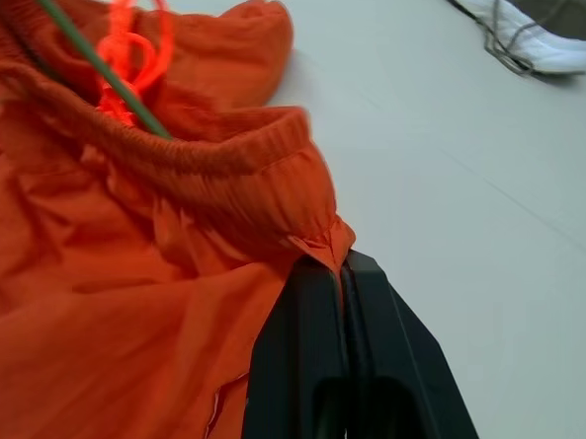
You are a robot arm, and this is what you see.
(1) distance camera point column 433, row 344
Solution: 6.6 centimetres.
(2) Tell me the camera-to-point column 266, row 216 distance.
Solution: 8.4 centimetres.
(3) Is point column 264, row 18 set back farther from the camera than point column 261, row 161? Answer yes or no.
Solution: Yes.
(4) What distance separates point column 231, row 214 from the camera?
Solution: 9.4 centimetres.
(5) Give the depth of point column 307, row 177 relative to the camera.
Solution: 8.2 centimetres.
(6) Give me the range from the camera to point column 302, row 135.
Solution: 8.3 centimetres.
